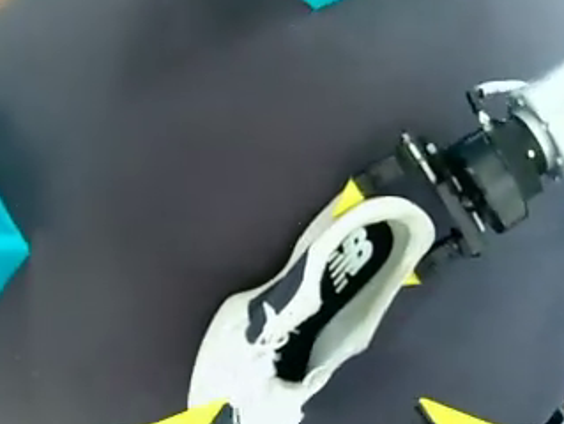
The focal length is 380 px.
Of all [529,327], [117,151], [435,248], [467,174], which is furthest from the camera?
[529,327]

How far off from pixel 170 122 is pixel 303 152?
0.141 meters

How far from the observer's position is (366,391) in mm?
366

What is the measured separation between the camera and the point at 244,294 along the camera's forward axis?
1.150 ft

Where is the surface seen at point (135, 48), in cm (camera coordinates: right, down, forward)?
(-16.7, -18.6, 37.0)

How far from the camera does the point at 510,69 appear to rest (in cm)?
42.5

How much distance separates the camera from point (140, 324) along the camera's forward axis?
0.348m

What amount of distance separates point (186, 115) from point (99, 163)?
10.2 cm

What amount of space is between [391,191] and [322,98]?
0.413 ft

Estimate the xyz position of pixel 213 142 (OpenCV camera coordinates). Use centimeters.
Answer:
(-7.0, -7.1, 37.1)

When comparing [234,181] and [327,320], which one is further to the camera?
[234,181]

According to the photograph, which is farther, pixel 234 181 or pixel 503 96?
pixel 503 96

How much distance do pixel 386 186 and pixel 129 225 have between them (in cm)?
25.5

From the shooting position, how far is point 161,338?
34.9 centimetres

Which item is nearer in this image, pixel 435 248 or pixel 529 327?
pixel 435 248

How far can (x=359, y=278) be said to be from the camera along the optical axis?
341 mm

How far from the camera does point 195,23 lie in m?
0.380

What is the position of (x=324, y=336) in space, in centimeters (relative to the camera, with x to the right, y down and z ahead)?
(3.8, 11.4, 32.9)

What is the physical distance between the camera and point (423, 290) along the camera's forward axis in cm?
38.3

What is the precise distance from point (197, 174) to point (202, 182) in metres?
0.011

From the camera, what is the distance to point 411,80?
15.87 inches

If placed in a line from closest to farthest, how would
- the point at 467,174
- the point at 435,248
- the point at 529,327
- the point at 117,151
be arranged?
the point at 467,174 < the point at 435,248 < the point at 117,151 < the point at 529,327

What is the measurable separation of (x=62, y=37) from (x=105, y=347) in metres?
0.359
